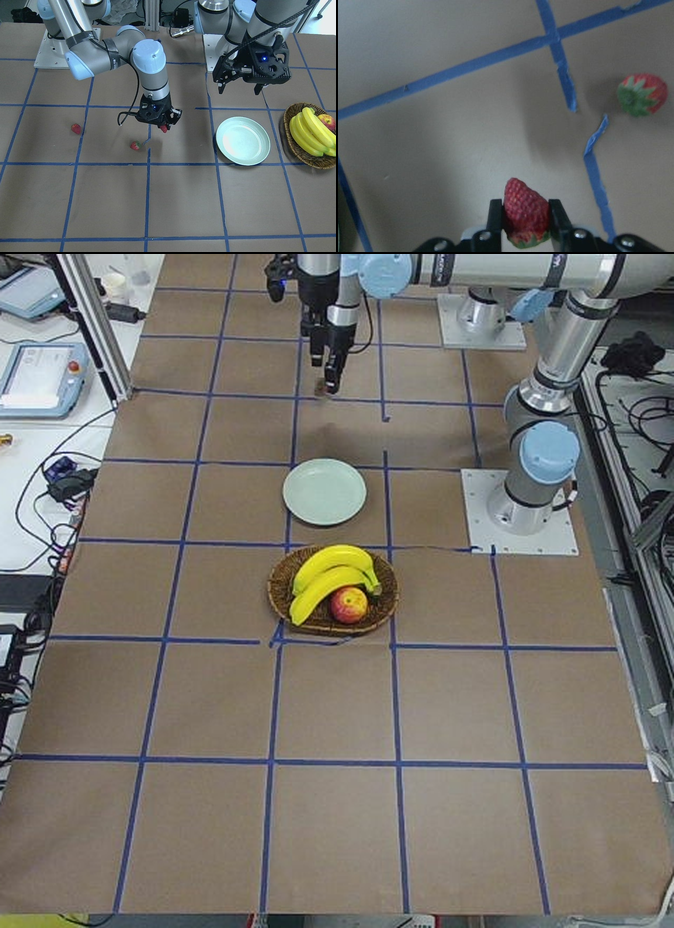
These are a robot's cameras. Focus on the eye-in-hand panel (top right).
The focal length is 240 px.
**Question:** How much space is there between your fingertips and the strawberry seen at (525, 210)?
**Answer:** 2.2 centimetres

